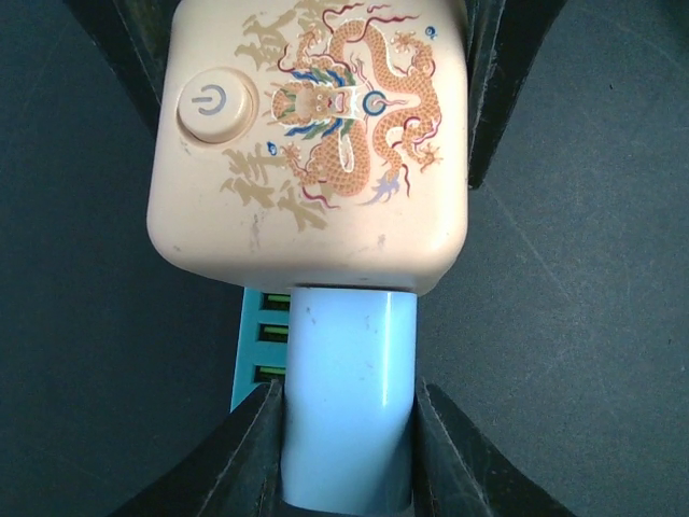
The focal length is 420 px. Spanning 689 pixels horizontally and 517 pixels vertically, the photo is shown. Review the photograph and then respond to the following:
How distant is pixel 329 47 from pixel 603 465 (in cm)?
15.5

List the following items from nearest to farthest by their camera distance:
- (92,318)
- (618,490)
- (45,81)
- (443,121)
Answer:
(443,121), (618,490), (92,318), (45,81)

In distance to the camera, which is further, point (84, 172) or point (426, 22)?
point (84, 172)

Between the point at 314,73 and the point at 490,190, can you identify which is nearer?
the point at 314,73

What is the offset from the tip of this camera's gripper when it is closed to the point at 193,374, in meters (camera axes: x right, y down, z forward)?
(-0.058, 0.012, 0.060)

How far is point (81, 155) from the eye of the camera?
17.5 cm

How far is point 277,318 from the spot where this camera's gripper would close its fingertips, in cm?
4.4

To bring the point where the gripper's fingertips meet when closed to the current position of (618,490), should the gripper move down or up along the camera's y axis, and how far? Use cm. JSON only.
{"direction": "down", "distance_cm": 4.7}

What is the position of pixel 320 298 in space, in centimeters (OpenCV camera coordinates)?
(-0.6, 0.9, 8.6)

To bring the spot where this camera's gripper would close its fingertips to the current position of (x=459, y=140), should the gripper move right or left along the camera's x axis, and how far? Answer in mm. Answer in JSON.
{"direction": "right", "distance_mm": 19}

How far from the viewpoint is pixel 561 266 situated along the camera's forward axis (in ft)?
0.499

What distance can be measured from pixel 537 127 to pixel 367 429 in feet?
0.438

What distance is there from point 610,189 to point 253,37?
5.46 inches

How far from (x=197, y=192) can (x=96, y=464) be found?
0.136 meters

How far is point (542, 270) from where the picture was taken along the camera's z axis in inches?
6.00

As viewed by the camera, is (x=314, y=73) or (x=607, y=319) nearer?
(x=314, y=73)

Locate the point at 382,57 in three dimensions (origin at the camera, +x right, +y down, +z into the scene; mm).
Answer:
(6, -35, 75)

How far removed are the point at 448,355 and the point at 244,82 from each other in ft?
0.373

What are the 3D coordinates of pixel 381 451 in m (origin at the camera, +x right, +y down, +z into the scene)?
(0.007, 0.039, 0.082)

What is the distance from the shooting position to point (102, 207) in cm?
17.0

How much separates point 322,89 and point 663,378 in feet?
0.495

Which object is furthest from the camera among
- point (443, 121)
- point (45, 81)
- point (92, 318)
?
point (45, 81)

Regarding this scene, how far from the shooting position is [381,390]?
0.272ft

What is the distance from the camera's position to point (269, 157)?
7.4cm

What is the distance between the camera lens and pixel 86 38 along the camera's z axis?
18.5cm

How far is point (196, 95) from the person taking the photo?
77 mm

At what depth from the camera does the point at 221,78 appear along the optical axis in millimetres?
77
